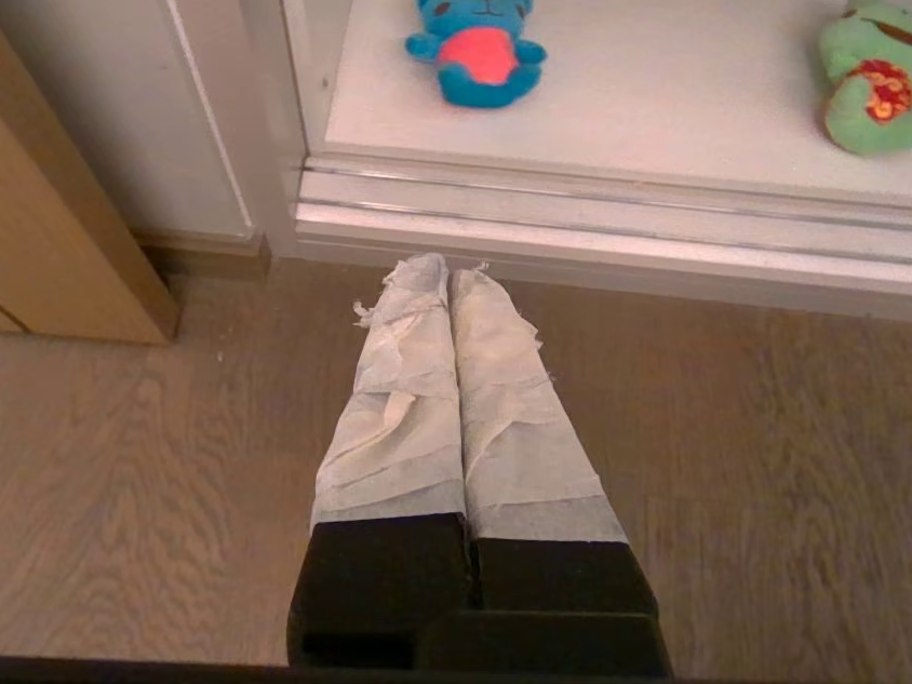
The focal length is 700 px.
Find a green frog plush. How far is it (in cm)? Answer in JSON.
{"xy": [885, 41], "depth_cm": 74.3}
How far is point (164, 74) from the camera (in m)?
0.549
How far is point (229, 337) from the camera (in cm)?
78.8
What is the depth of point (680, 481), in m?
0.714
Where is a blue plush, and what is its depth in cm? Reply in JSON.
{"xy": [472, 9], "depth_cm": 76.7}
